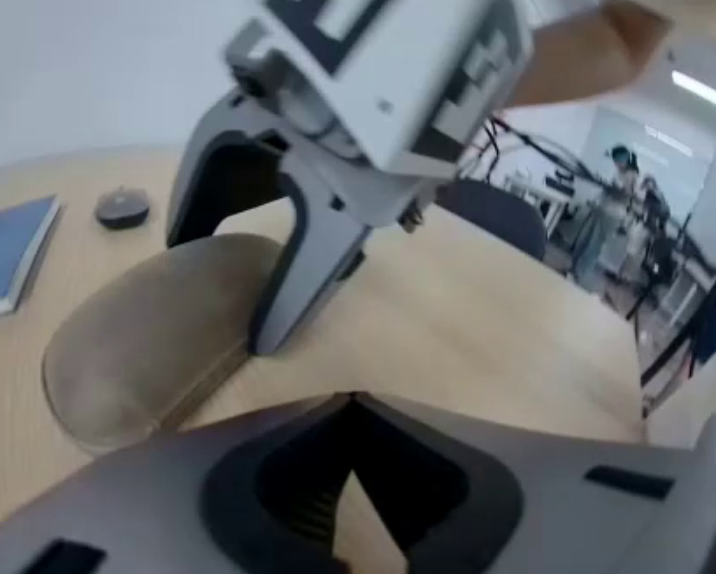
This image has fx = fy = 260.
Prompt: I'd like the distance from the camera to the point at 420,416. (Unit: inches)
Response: Estimated at 3.5 in.

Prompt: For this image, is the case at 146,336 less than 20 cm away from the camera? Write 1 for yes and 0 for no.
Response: 1

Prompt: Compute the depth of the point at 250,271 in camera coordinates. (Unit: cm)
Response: Somewhere near 14.2 cm.

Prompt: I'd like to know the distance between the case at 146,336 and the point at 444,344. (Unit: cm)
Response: It comes to 19.2 cm.

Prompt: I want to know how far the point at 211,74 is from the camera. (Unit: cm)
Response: Roughly 52.1 cm.

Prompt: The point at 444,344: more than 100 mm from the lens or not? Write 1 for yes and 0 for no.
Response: 1

